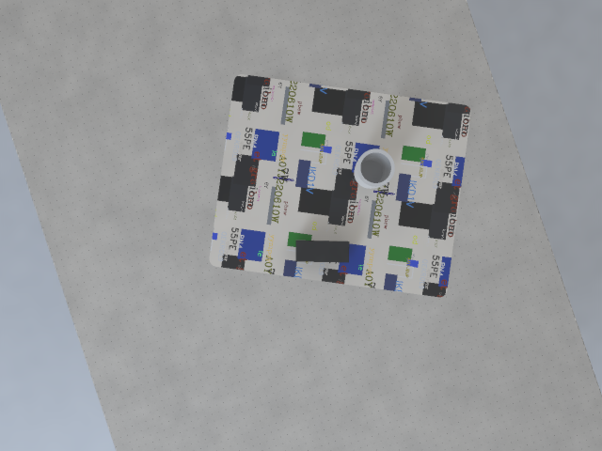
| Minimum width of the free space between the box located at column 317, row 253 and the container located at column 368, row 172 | 8.2 cm |
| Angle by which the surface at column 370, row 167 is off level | 0 deg |
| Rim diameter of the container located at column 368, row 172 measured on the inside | 4.3 cm |
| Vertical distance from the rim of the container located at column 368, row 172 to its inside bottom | 5.9 cm |
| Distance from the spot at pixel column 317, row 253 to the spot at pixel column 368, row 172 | 14.5 cm |
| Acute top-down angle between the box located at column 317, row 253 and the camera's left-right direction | 1 deg |
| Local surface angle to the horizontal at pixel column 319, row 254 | 0 deg |
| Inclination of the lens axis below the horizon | 89 deg |
